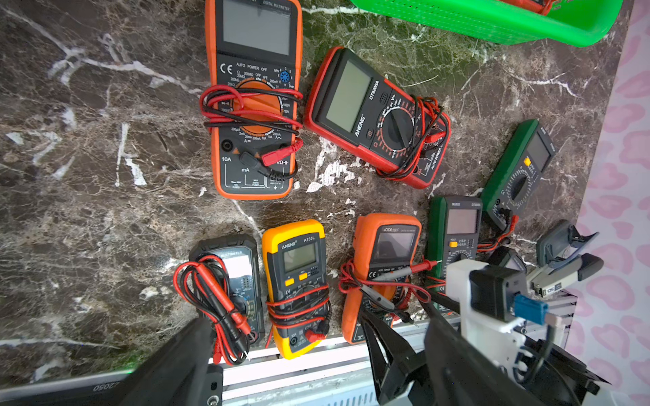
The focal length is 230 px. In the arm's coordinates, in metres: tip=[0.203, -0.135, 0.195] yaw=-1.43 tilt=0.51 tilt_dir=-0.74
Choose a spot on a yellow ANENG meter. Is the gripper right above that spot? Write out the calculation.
Yellow ANENG meter: pixel (299, 305)
Going straight down, the gripper lands at: (255, 225)
Error right in the picture ≈ 0.037 m
Error up in the picture ≈ -0.076 m
Picture right, in the arm's axes = (cos(yaw), sin(yaw)) = (cos(-1.43), sin(-1.43)) = (0.140, -0.990)
Picture up, in the arm's axes = (-sin(yaw), cos(yaw)) = (0.990, 0.140)
Move = error right × picture right + error up × picture up = 0.037 × (0.140, -0.990) + (-0.076) × (0.990, 0.140) = (-0.070, -0.047) m
Target = tip + move = (0.203, -0.135) + (-0.070, -0.047) = (0.133, -0.182) m
Length of the move = √((-0.070)² + (-0.047)²) = 0.084 m
Lined up (within 0.02 m)? 0.084 ≥ 0.02, so no
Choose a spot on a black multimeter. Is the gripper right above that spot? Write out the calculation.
Black multimeter: pixel (235, 248)
Going straight down, the gripper lands at: (255, 225)
Error right in the picture ≈ -0.023 m
Error up in the picture ≈ -0.014 m
Picture right, in the arm's axes = (cos(yaw), sin(yaw)) = (cos(-1.43), sin(-1.43)) = (0.140, -0.990)
Picture up, in the arm's axes = (-sin(yaw), cos(yaw)) = (0.990, 0.140)
Move = error right × picture right + error up × picture up = -0.023 × (0.140, -0.990) + (-0.014) × (0.990, 0.140) = (-0.017, 0.021) m
Target = tip + move = (0.203, -0.135) + (-0.017, 0.021) = (0.186, -0.114) m
Length of the move = √((-0.017)² + 0.021²) = 0.027 m
Lined up (within 0.02 m)? 0.027 ≥ 0.02, so no
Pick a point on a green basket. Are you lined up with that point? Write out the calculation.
Green basket: pixel (574, 27)
Going straight down, the gripper lands at: (255, 225)
Error right in the picture ≈ 0.333 m
Error up in the picture ≈ 0.203 m
Picture right, in the arm's axes = (cos(yaw), sin(yaw)) = (cos(-1.43), sin(-1.43)) = (0.140, -0.990)
Picture up, in the arm's axes = (-sin(yaw), cos(yaw)) = (0.990, 0.140)
Move = error right × picture right + error up × picture up = 0.333 × (0.140, -0.990) + 0.203 × (0.990, 0.140) = (0.248, -0.301) m
Target = tip + move = (0.203, -0.135) + (0.248, -0.301) = (0.451, -0.436) m
Length of the move = √(0.248² + (-0.301)²) = 0.390 m
Lined up (within 0.02 m)? 0.390 ≥ 0.02, so no
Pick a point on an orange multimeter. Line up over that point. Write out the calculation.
Orange multimeter: pixel (254, 30)
Going straight down, the gripper lands at: (255, 225)
Error right in the picture ≈ 0.000 m
Error up in the picture ≈ 0.171 m
Picture right, in the arm's axes = (cos(yaw), sin(yaw)) = (cos(-1.43), sin(-1.43)) = (0.140, -0.990)
Picture up, in the arm's axes = (-sin(yaw), cos(yaw)) = (0.990, 0.140)
Move = error right × picture right + error up × picture up = 0.000 × (0.140, -0.990) + 0.171 × (0.990, 0.140) = (0.169, 0.024) m
Target = tip + move = (0.203, -0.135) + (0.169, 0.024) = (0.372, -0.111) m
Length of the move = √(0.169² + 0.024²) = 0.171 m
Lined up to begin with (within 0.02 m)? 0.171 ≥ 0.02, so no
